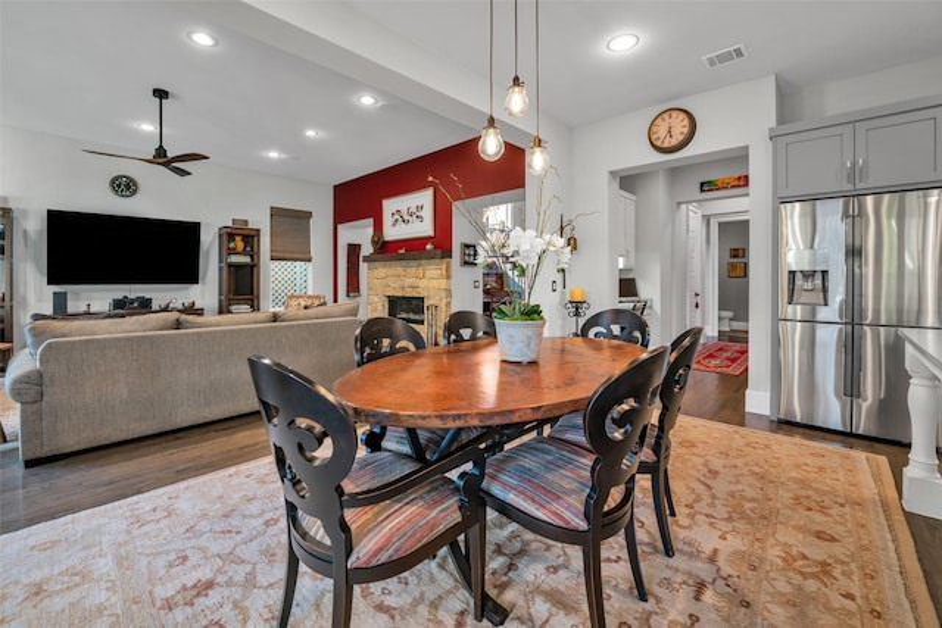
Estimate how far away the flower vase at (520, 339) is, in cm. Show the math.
Edges: (494, 323), (545, 323)
Physical span ≈ 20.7 cm
Span in pixels = 545 - 494 = 51 px
Focal length ≈ 430 px
Depth = focal length · physical span / span in pixels = 430 · 20.7 / 51 = 174.5 cm
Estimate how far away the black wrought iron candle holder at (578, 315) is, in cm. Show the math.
Edges: (576, 301), (576, 336)
Physical span ≈ 34.7 cm
Span in pixels = 336 - 301 = 35 px
Depth = focal length · physical span / span in pixels = 430 · 34.7 / 35 = 426.3 cm
